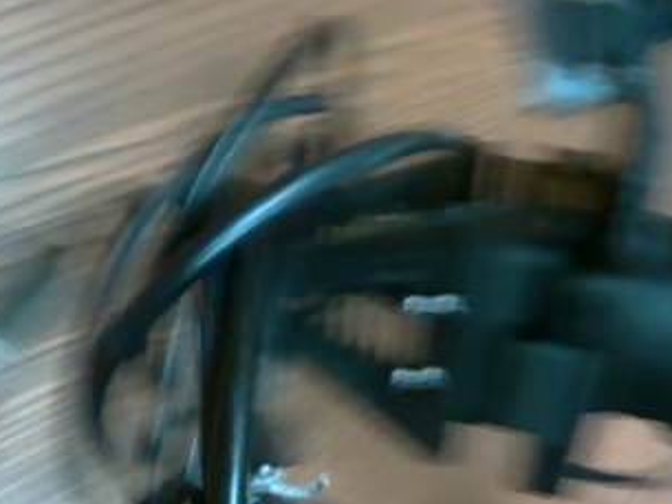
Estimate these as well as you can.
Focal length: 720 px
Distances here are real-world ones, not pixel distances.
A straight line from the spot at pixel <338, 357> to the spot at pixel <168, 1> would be 0.217 meters long.
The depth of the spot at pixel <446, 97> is 0.459 meters.
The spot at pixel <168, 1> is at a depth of 0.336 meters.
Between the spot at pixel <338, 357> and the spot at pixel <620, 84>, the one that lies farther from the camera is the spot at pixel <338, 357>.
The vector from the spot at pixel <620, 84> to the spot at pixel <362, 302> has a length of 0.083 meters.
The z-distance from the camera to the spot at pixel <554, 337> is 0.184 meters.
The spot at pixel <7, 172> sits 0.279 meters from the camera.
